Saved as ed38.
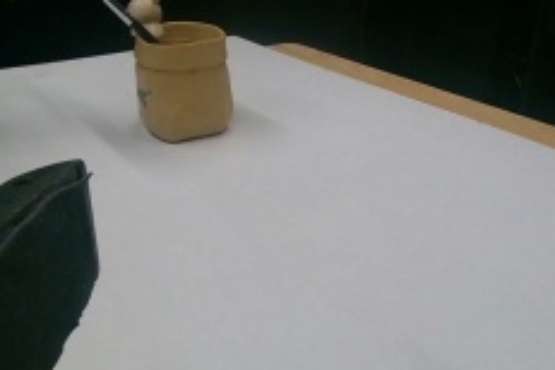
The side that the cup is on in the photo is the left.
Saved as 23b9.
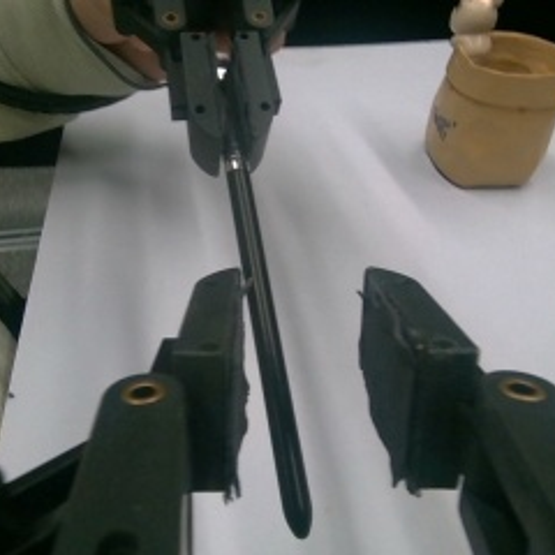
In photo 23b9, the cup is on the right.
